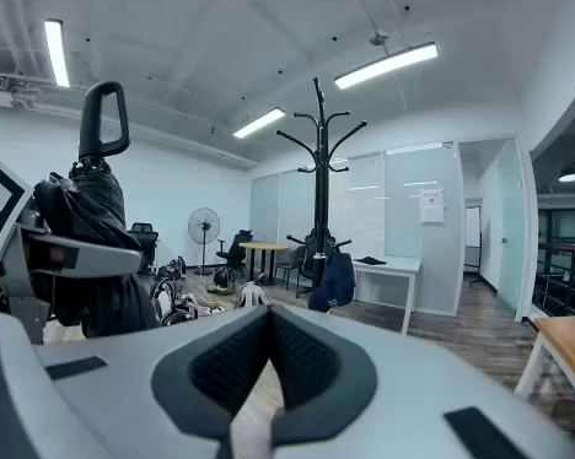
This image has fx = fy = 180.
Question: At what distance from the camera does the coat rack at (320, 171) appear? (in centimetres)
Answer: 77.3 cm

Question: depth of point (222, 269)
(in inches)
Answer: 110.0 in

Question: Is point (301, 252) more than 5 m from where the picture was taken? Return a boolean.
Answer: False

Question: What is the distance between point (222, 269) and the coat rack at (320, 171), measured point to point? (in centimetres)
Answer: 249.0 cm

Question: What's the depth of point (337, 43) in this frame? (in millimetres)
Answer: 1936 mm

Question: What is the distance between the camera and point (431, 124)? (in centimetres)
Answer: 225.0 cm

